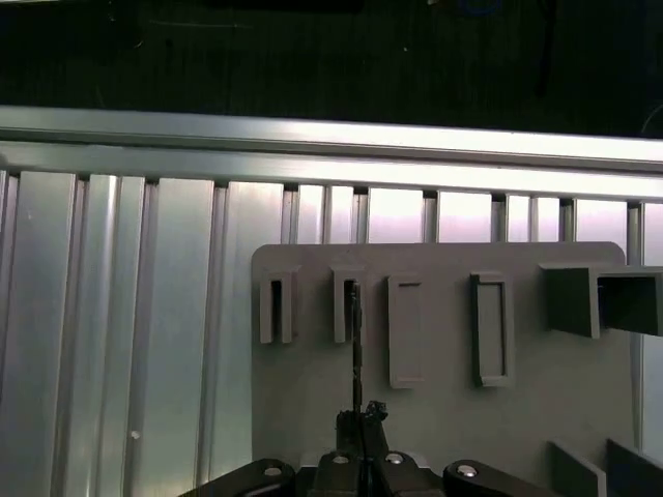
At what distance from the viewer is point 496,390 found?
0.222 m

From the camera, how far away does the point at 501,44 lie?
1.066m

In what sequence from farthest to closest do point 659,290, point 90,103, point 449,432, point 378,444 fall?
point 90,103, point 449,432, point 659,290, point 378,444

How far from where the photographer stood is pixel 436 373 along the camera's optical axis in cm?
22.2

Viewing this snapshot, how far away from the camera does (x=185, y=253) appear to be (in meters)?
0.229

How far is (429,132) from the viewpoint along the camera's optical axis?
0.766 feet

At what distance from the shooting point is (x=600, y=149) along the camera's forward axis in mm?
235

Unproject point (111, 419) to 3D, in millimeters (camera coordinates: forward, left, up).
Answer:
(224, 121, -92)

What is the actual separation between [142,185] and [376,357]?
0.162 metres

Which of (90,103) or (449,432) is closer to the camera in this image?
(449,432)

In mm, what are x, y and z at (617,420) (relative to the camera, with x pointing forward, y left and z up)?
(223, -158, -92)

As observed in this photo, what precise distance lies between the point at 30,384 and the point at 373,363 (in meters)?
0.189

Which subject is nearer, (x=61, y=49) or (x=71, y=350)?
(x=71, y=350)

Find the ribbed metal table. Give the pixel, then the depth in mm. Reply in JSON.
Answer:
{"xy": [124, 343], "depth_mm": 226}

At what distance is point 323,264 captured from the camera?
0.224 metres

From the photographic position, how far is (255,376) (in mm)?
222

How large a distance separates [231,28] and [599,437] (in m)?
1.137

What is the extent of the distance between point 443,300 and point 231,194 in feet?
0.432
